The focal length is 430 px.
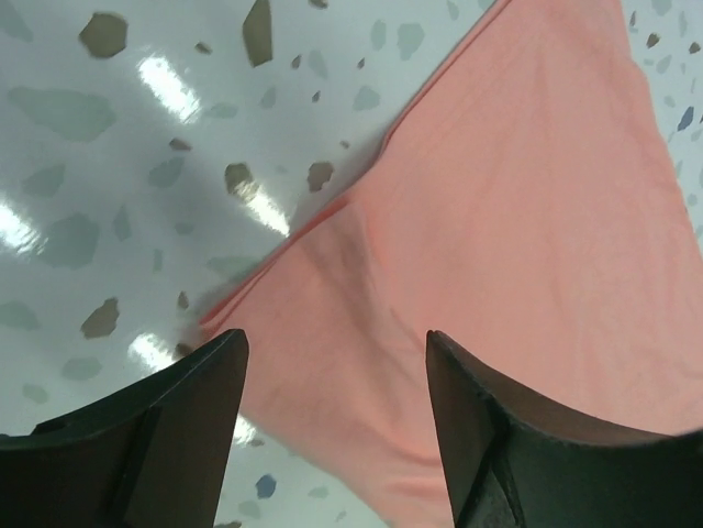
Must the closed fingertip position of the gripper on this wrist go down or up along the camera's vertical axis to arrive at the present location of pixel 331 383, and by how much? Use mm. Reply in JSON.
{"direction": "down", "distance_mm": 42}

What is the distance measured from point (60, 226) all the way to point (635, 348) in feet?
1.377

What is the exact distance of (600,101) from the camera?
0.283 metres

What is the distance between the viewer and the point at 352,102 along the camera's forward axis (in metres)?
0.213

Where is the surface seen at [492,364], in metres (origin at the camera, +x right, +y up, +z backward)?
(0.093, -0.067, -0.298)

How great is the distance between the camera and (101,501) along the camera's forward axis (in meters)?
0.063

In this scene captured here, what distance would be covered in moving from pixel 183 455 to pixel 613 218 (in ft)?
1.075

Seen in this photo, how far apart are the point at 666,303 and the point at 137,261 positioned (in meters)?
0.411

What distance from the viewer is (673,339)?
39.0cm

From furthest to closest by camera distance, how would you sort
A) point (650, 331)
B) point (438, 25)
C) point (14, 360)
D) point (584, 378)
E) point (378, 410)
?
1. point (650, 331)
2. point (584, 378)
3. point (378, 410)
4. point (438, 25)
5. point (14, 360)

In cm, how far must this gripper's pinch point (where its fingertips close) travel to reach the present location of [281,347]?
8.4

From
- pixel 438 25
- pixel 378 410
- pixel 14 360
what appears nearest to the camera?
pixel 14 360

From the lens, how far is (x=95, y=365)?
19.2cm

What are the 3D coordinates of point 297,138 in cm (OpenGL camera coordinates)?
(-3.0, 6.2, -20.6)

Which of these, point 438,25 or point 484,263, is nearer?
point 438,25

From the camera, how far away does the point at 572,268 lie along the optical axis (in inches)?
12.19

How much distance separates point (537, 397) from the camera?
0.089m

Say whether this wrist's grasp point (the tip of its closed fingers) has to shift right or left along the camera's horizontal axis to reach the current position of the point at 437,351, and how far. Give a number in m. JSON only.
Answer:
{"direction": "right", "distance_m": 0.032}

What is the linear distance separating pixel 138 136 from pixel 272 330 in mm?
108

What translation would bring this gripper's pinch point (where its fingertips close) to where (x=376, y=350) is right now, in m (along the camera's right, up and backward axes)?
(0.018, -0.020, -0.080)

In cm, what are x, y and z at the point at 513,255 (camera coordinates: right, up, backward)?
(10.2, 0.8, -28.2)

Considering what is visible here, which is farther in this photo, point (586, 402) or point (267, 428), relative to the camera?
point (586, 402)

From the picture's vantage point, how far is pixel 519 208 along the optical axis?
27.5cm

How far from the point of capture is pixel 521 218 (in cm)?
27.7

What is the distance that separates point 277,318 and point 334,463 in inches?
4.14

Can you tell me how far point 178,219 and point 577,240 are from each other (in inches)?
10.33
